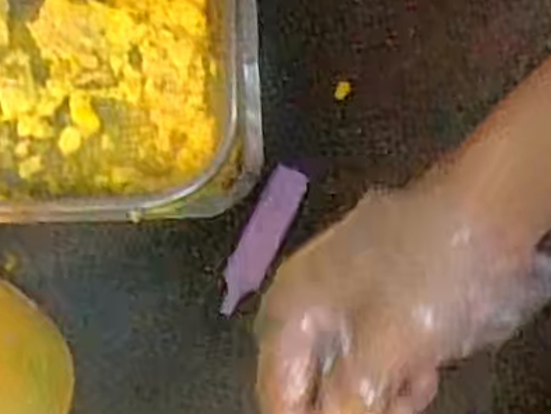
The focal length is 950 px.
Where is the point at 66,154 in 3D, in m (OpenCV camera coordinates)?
(-0.137, -0.035, 0.619)

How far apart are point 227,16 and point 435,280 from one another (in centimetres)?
31.1

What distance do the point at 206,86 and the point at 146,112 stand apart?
0.045 metres

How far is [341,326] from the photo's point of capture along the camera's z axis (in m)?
0.380

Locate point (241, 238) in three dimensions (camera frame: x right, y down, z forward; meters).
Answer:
(-0.022, 0.019, 0.596)

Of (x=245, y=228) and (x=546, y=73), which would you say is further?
(x=245, y=228)

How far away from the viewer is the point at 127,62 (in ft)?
2.101

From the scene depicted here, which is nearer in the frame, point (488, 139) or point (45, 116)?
point (488, 139)

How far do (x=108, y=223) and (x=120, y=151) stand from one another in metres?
0.056

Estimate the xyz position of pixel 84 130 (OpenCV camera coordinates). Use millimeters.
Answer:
(-127, -51, 626)

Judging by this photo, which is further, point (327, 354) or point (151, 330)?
point (151, 330)

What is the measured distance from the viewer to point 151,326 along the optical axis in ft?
1.918

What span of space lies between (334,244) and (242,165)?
218 millimetres

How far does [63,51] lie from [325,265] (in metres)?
0.330

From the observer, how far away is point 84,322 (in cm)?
57.9

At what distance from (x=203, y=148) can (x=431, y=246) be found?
0.263m

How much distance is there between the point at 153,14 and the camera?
0.644m

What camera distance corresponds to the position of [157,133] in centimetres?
61.5

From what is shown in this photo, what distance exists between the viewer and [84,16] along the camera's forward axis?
0.649 metres

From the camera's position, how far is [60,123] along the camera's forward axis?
631 millimetres

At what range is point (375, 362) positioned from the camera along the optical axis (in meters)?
0.369
